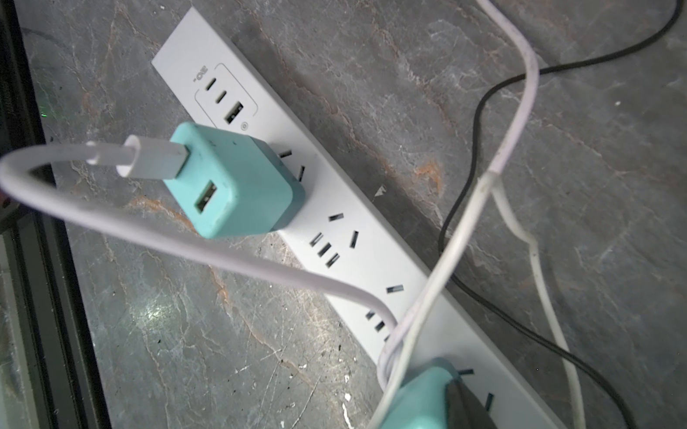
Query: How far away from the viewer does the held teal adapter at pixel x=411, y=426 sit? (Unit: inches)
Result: 2.8 in
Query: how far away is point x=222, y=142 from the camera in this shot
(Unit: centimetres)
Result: 12.5 cm
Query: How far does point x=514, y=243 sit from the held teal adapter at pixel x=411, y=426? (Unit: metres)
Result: 0.111 m
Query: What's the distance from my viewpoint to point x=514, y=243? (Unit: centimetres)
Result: 14.6 cm
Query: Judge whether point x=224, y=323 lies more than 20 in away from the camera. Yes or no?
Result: no
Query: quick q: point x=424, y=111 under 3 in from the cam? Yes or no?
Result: no
